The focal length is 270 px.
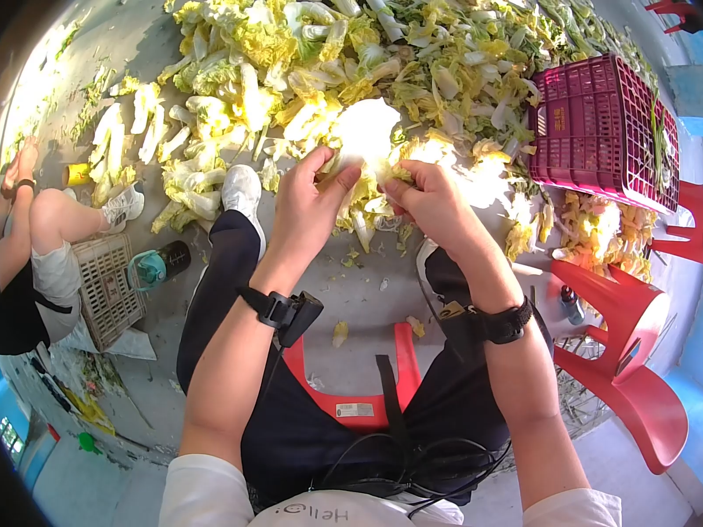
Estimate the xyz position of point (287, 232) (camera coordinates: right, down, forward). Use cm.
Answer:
(-6.7, -3.2, 27.5)

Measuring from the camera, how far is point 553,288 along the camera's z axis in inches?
34.48

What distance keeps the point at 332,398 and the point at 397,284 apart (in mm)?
443

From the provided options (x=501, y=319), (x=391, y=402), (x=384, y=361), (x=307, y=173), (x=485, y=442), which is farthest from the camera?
(x=384, y=361)

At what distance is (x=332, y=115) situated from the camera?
70.6 cm

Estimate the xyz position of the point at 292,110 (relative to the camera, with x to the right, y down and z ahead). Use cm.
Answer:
(-18.4, -45.0, 69.1)

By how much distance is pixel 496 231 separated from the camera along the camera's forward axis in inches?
32.21

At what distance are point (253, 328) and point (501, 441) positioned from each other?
0.40m

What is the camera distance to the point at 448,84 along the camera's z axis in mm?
627

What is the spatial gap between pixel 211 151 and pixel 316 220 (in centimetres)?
67.8

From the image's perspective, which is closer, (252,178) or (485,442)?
(485,442)

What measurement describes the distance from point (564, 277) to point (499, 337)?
0.87 metres

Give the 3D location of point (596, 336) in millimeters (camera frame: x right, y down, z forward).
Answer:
(1221, 363, 897)

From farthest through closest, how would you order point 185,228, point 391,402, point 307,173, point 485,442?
point 185,228 > point 391,402 > point 485,442 > point 307,173

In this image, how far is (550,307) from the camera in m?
0.89

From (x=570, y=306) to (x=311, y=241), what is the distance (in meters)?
1.19

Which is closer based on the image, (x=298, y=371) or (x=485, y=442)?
(x=485, y=442)

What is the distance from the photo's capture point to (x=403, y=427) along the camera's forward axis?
38.8 cm

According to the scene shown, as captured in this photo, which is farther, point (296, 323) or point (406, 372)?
point (406, 372)

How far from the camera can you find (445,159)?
2.418 feet

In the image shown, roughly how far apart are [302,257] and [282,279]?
31 mm

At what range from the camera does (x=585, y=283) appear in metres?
0.69

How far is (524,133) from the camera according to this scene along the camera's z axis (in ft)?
2.18
